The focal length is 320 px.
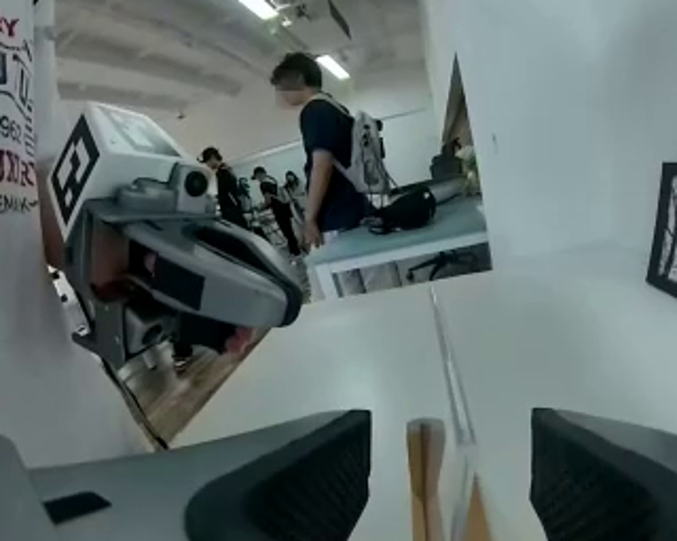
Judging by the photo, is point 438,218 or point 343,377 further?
point 438,218

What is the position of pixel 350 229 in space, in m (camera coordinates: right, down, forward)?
(0.048, -0.183, 1.446)

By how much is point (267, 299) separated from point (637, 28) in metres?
0.492

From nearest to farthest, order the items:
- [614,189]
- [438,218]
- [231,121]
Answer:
[614,189], [438,218], [231,121]

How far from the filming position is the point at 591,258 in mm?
380

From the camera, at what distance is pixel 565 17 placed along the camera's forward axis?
325 millimetres

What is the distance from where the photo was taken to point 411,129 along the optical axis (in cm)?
432.0

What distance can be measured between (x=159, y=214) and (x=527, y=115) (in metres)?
0.486

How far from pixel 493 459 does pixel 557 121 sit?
0.477 metres

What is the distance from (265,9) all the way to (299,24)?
57.2 centimetres

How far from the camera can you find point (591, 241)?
42.2 centimetres

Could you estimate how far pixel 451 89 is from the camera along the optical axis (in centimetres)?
173.6

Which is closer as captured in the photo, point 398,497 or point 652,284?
point 398,497

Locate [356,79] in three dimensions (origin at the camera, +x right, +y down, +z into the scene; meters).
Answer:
(0.123, -2.758, 4.294)

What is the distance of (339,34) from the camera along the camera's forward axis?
339.7 cm

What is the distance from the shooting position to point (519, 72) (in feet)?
1.260

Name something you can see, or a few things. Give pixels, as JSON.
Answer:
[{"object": "clear card", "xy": [449, 400]}]

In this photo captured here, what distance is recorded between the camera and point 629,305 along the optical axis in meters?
0.255
